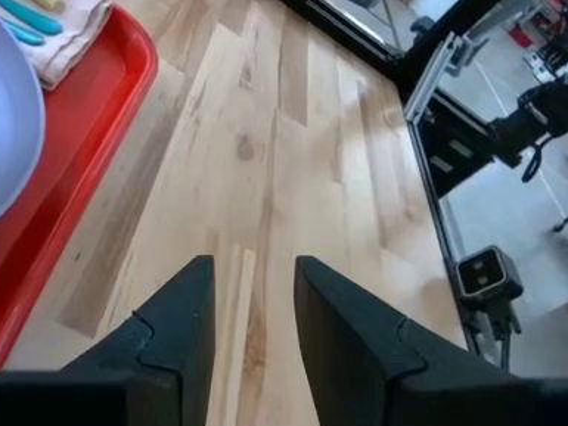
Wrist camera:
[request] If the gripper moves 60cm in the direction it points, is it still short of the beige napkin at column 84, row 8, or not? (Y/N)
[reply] N
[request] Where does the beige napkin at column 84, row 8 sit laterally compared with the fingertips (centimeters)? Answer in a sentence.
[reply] Compared with the fingertips, the beige napkin at column 84, row 8 sits off to the side by 11.8cm left.
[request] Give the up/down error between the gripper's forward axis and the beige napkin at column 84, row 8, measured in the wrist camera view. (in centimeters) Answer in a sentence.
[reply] In end-effector coordinates, the vertical delta from the gripper's pointing axis to the beige napkin at column 84, row 8 is 6.9cm up.
